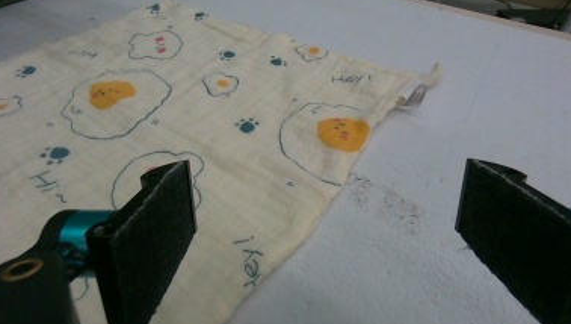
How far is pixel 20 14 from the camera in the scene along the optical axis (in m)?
0.354

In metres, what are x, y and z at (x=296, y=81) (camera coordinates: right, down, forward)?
(0.009, -0.065, 0.266)

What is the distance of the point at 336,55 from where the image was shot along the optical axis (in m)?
0.294

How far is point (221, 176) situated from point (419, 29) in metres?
0.263

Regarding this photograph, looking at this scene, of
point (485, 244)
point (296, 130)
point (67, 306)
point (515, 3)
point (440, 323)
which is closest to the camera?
point (67, 306)

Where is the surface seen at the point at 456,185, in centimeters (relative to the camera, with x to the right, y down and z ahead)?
(10.0, 1.4, 19.0)

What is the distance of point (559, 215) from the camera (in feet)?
0.212

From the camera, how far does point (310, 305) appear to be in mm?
143

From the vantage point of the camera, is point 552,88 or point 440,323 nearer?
point 440,323

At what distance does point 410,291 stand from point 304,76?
18.3 cm

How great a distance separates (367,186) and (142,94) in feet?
0.592

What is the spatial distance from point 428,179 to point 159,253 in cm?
16.2

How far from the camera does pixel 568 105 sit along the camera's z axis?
24.4cm

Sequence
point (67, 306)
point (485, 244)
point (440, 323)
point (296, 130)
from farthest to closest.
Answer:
point (296, 130) > point (440, 323) > point (485, 244) > point (67, 306)

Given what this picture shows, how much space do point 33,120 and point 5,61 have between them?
10.4cm

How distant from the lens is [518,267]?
7.5cm

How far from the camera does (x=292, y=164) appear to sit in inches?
7.94

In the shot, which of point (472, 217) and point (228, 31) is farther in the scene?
point (228, 31)

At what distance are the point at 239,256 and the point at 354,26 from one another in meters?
0.272

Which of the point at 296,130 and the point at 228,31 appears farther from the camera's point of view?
the point at 228,31

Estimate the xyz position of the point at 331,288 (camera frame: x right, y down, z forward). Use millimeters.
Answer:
(21, 57, 148)

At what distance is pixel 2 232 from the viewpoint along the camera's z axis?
6.63 inches

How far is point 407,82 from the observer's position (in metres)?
0.265
